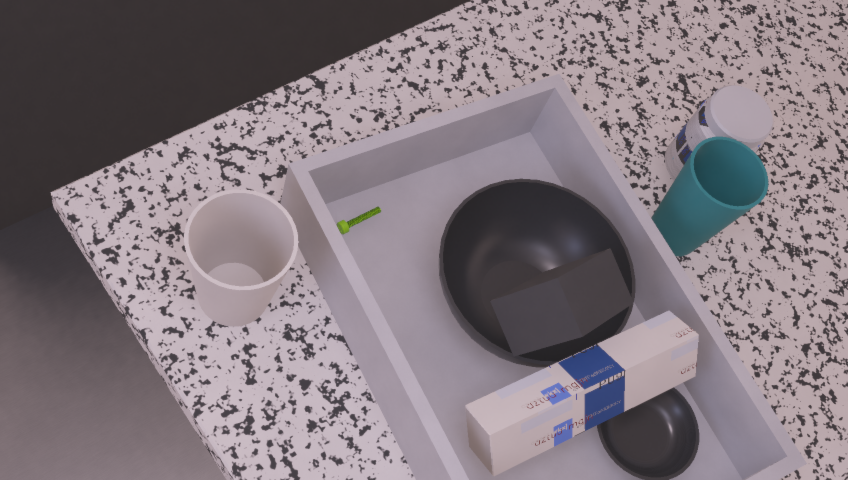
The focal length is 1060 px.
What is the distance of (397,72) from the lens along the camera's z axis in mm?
982

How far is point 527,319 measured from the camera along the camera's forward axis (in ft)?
2.592

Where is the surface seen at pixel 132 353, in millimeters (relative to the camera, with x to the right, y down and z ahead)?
(-424, 165, 1540)

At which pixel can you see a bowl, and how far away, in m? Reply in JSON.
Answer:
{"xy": [653, 437], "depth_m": 0.865}

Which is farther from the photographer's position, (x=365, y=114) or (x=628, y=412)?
(x=365, y=114)

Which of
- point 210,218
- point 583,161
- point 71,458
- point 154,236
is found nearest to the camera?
point 210,218

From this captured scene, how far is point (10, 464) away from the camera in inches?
56.49

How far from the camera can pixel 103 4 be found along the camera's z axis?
1293mm

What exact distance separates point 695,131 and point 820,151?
190 millimetres

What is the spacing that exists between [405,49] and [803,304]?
17.15 inches

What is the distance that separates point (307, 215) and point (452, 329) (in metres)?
0.154

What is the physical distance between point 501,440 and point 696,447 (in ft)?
0.617

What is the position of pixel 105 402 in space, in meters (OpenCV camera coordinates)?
(-0.451, 0.230, 1.500)

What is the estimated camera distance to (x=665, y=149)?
3.314 ft

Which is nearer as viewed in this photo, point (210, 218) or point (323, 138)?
point (210, 218)

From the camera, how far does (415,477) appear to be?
812 mm

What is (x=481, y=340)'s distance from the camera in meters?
0.811

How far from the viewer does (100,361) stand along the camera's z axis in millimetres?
1524

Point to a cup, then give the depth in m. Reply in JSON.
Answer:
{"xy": [239, 253], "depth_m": 0.846}
